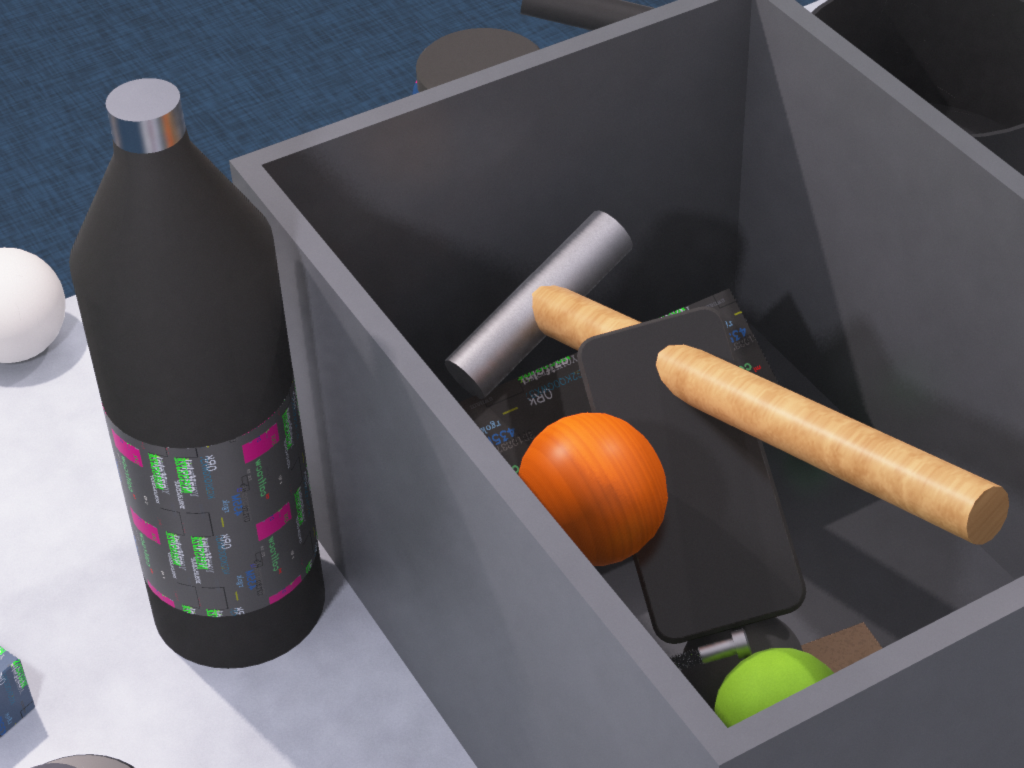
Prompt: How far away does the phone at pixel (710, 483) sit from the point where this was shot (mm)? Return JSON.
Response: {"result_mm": 892}

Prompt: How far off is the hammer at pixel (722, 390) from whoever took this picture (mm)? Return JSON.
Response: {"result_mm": 874}

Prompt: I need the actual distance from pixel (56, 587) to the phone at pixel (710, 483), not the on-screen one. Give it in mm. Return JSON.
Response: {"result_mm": 357}

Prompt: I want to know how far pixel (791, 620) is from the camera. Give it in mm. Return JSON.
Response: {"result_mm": 991}

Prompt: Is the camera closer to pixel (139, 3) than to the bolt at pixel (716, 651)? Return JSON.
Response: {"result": false}

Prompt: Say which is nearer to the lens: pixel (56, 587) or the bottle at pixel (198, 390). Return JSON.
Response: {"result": "bottle at pixel (198, 390)"}

